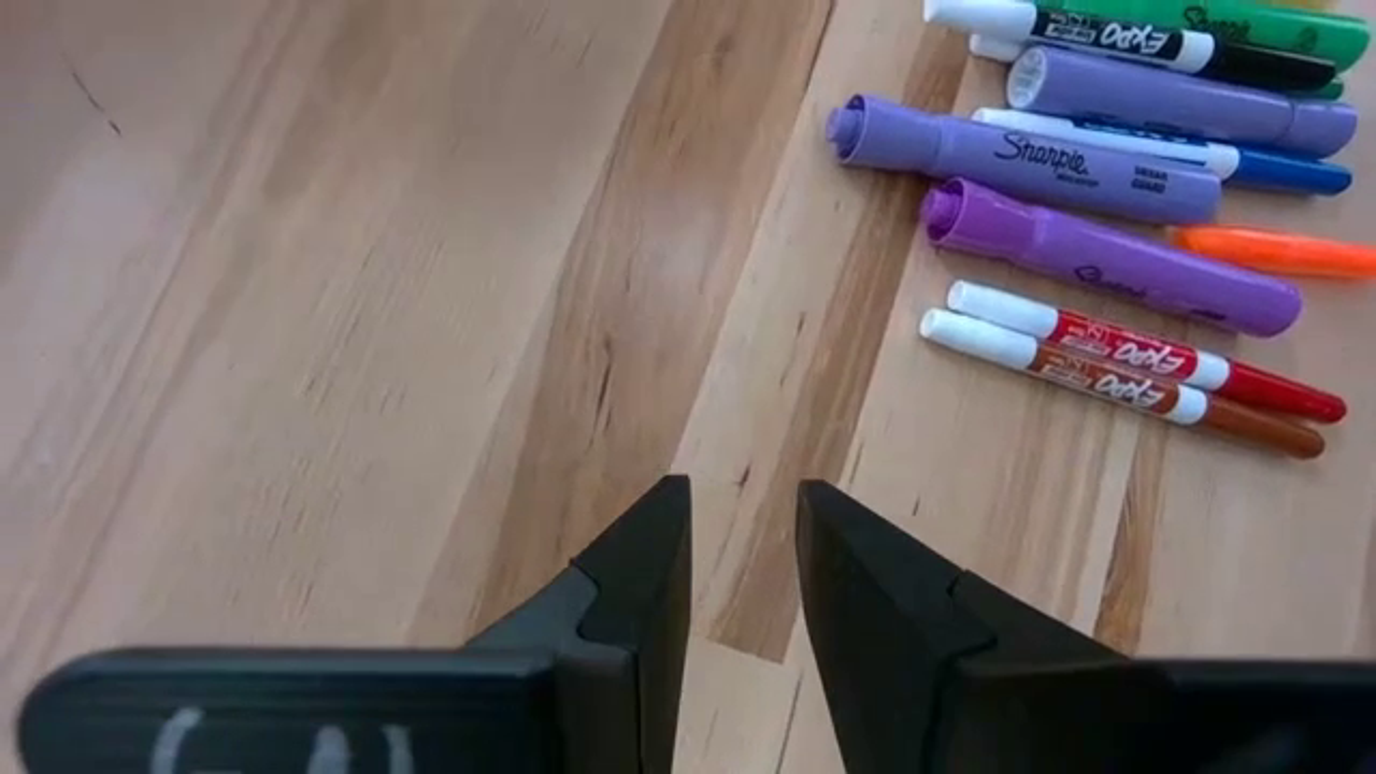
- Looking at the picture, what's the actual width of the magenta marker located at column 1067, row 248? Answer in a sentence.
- The estimated width of the magenta marker located at column 1067, row 248 is 16 mm.
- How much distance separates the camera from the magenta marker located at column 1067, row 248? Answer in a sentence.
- As far as I can tell, the magenta marker located at column 1067, row 248 is 195 mm from the camera.
